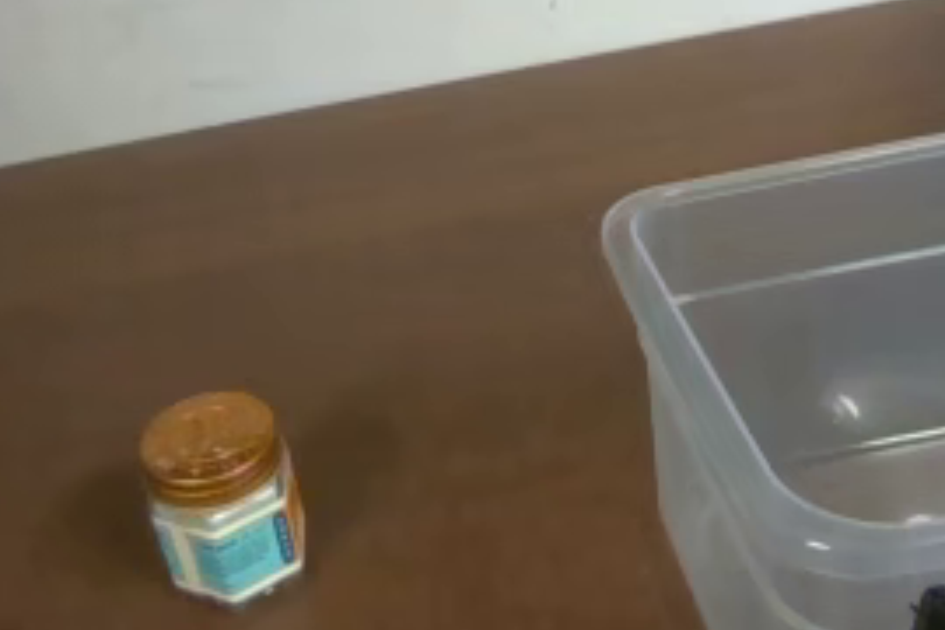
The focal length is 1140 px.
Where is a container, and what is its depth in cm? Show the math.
Position in the image: (211, 446)
Edges: (201, 398), (246, 600)
Span in pixels = √((246 − 201)² + (600 − 398)²) = 207 px
Real span ≈ 6.0 cm
Distance from the camera = focal length × real span / span in pixels = 1140 × 6.0 / 207 = 33.0 cm
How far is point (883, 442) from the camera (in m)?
0.35
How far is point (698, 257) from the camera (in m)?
0.31
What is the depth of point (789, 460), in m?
0.35
